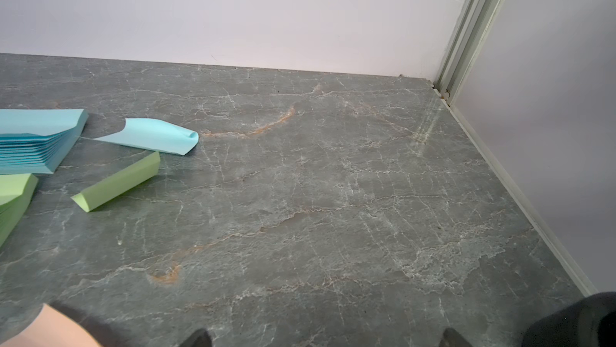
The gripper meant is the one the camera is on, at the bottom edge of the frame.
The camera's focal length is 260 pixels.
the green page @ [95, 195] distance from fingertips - 20.8 cm
